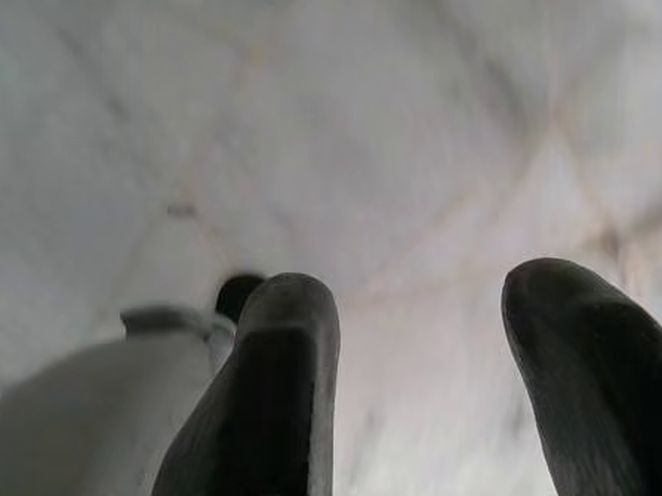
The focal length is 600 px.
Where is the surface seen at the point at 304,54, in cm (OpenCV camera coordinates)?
(-2.8, -20.5, 64.1)

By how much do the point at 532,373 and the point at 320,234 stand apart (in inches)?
21.68

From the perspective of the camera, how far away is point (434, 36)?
25.23 inches

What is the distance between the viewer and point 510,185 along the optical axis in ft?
2.10

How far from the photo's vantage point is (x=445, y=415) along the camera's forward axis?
25.27 inches

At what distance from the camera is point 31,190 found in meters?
0.65

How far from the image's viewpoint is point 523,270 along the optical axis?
4.10 inches

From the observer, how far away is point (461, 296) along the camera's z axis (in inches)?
25.18

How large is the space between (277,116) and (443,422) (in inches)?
14.82

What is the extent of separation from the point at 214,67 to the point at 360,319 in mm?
310

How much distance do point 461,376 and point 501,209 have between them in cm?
18.7

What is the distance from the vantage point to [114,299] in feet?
2.11

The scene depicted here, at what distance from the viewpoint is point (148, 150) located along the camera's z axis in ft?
2.11

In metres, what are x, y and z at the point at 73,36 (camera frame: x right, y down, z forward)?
(-0.272, -0.223, 0.648)

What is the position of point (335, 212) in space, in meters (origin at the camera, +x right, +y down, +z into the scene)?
(0.005, -0.037, 0.640)

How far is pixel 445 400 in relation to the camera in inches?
25.25

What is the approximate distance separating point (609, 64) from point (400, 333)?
37.2 cm

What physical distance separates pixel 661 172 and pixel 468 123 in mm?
221
